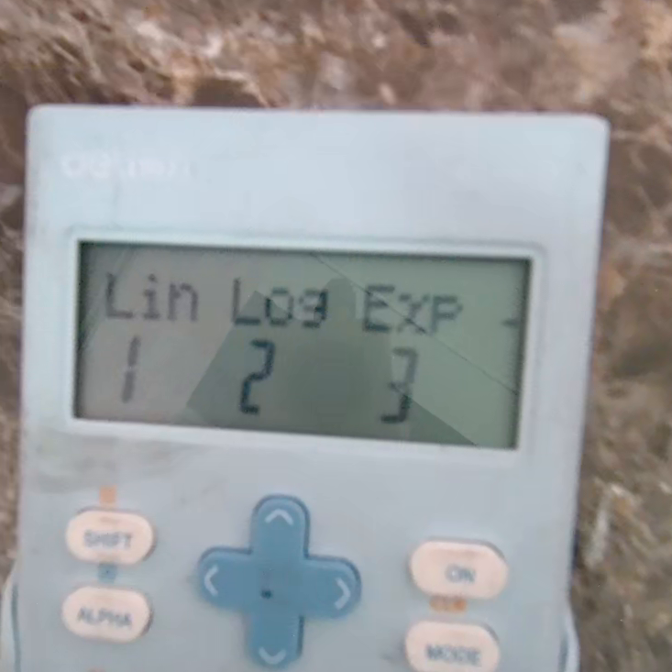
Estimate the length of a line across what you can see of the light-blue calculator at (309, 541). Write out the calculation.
Physical size ≈ 7.1 cm
Opposite edges: (19, 526), (572, 556)
Apparent size = √((572 − 19)² + (556 − 526)²) = 554 px
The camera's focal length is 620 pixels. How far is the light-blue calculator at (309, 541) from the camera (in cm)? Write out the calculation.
Distance = focal length × physical size / apparent size = 620 × 7.1 / 554 = 7.9 cm
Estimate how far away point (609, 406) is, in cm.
9.9
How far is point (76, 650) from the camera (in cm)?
8.2
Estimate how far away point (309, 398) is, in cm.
7.7
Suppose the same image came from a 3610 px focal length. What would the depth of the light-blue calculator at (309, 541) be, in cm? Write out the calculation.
Distance = focal length × physical size / apparent size = 3610 × 7.1 / 554 = 46.3 cm
